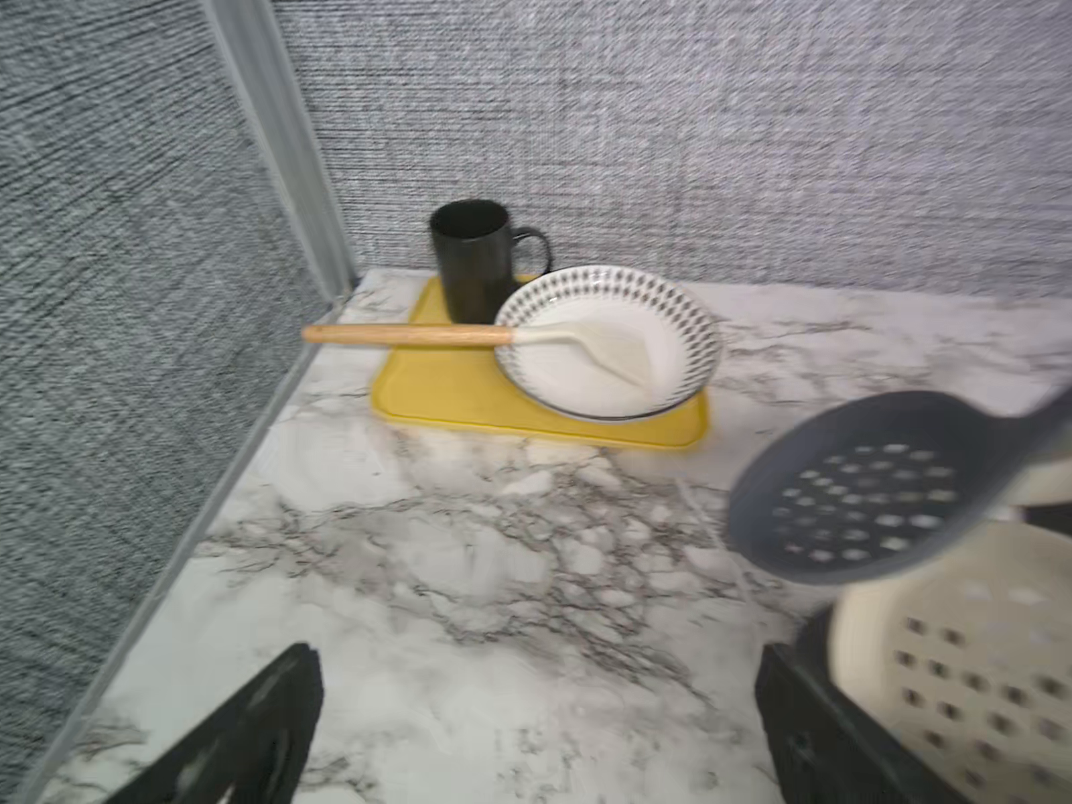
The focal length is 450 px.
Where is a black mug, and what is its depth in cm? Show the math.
Location: (468, 269)
Edge pixels: (481, 199), (504, 302)
Span in pixels = sqrt((504 - 481)**2 + (302 - 199)**2) = 106 px
Real span ~ 10.4 cm
Depth = focal length * real span / span in pixels = 450 * 10.4 / 106 = 44.2 cm
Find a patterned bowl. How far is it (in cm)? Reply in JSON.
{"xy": [611, 294], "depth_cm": 47.1}
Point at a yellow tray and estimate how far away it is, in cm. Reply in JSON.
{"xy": [441, 386], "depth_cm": 41.2}
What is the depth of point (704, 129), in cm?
45.6
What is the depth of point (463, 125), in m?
0.481
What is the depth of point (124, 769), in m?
0.244
